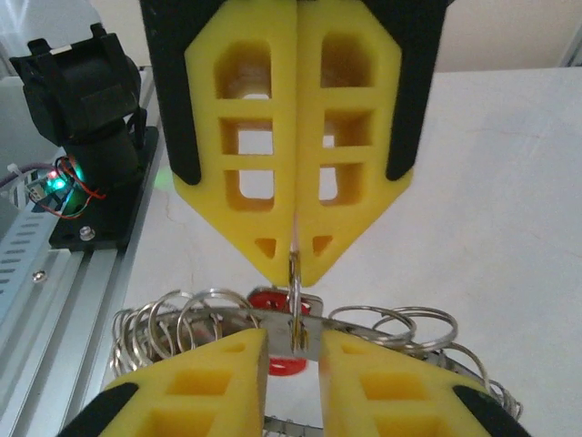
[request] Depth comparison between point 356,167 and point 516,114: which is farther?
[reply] point 516,114
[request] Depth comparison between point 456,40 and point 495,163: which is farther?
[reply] point 456,40
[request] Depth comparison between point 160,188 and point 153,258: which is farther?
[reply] point 160,188
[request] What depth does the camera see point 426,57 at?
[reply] roughly 6.6 cm
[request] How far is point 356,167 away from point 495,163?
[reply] roughly 41.0 cm
